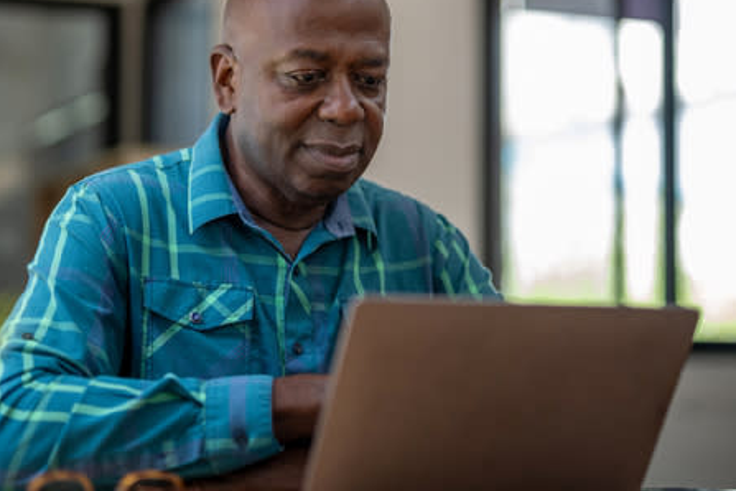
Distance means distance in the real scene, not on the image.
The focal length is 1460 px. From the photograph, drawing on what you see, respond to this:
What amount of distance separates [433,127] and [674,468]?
5.10 feet

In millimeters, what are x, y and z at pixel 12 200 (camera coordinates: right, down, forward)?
(-1614, -204, 6551)

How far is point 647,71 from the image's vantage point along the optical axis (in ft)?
16.1

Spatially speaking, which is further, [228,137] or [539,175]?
[539,175]

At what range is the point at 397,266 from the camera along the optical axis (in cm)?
207

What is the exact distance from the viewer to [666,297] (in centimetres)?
480

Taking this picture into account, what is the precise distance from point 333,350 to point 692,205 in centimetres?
310

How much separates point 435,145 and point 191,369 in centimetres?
381

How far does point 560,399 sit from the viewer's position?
130 centimetres

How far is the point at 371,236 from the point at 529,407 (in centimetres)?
79

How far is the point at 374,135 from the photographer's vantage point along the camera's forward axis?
1922 millimetres

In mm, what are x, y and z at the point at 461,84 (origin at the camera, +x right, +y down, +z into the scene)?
(365, -624, 5685)

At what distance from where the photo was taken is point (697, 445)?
4975 millimetres

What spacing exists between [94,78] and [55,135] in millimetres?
340

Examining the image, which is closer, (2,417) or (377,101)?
(2,417)

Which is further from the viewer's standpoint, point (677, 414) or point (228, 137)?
point (677, 414)

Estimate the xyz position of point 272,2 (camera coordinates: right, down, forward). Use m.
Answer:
(-0.12, -0.32, 1.88)

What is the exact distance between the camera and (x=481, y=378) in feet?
4.08

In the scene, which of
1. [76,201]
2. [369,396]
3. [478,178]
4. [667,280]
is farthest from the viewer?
[478,178]

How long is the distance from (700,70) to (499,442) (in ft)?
12.3

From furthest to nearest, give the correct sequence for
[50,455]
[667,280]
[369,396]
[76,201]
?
[667,280], [76,201], [50,455], [369,396]

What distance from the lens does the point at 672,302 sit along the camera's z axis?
4699 millimetres

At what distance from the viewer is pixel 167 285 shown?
6.09 ft
